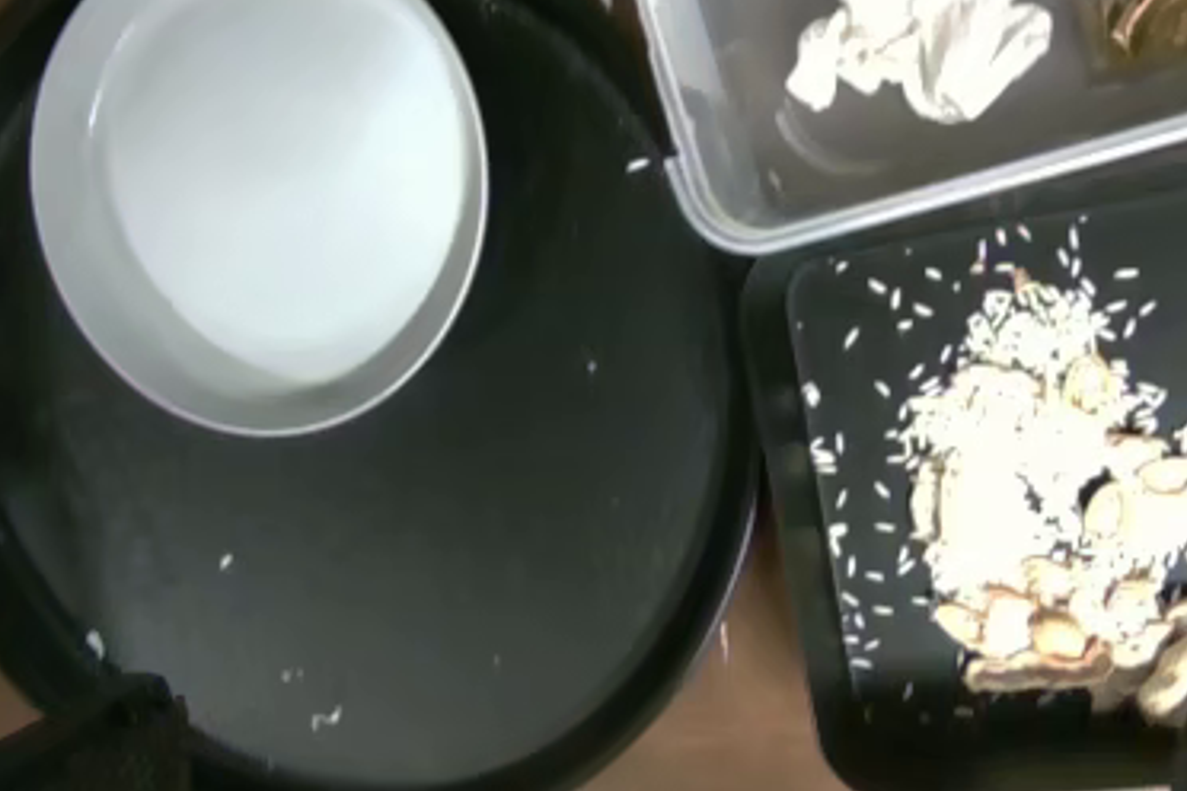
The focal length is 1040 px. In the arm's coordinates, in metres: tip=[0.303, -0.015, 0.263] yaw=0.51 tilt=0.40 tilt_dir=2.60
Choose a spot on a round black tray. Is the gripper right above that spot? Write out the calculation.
Round black tray: pixel (416, 591)
Where the gripper would land: (838, 389)
Offset right in the image ≈ -0.161 m
Offset up in the image ≈ -0.085 m
Image right, in the arm's axes = (cos(yaw), sin(yaw)) = (cos(0.51), sin(0.51)) = (0.873, 0.488)
Image up, in the arm's axes = (-sin(yaw), cos(yaw)) = (-0.488, 0.873)
Move = offset right × image right + offset up × image up = -0.161 × (0.873, 0.488) + (-0.085) × (-0.488, 0.873) = (-0.099, -0.153) m
Goal = tip + move = (0.303, -0.015) + (-0.099, -0.153) = (0.204, -0.168) m
Distance to move = √((-0.099)² + (-0.153)²) = 0.182 m
Lined up (within 0.02 m)? 0.182 ≥ 0.02, so no
